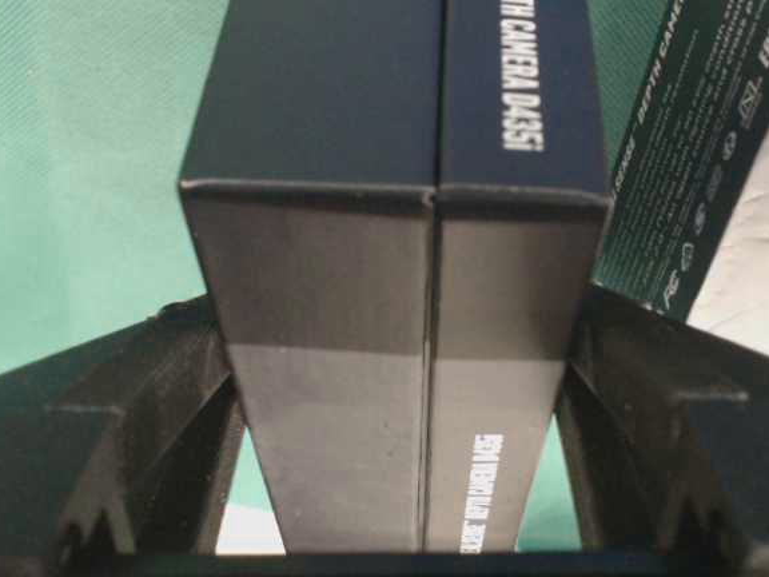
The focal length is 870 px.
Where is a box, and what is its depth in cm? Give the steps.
Location: (309, 176)
Edges: (194, 237), (430, 247)
Apparent size = √((430 − 194)² + (247 − 237)²) = 236 px
True size ≈ 2.7 cm
Depth = focal length × true size / apparent size = 870 × 2.7 / 236 = 10.0 cm
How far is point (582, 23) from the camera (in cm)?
11.1
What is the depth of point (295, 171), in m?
0.094
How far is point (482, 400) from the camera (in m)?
0.122
